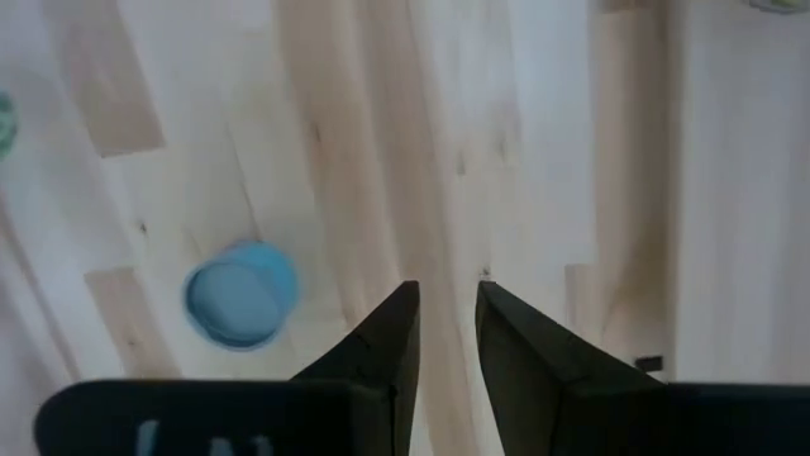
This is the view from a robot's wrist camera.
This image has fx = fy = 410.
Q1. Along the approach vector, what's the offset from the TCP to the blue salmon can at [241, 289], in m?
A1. It's 0.133 m.

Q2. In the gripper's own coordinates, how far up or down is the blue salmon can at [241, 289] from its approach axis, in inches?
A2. Go 2.7 in down.

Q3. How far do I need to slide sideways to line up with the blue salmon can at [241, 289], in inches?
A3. From here, 4.7 in to the left.

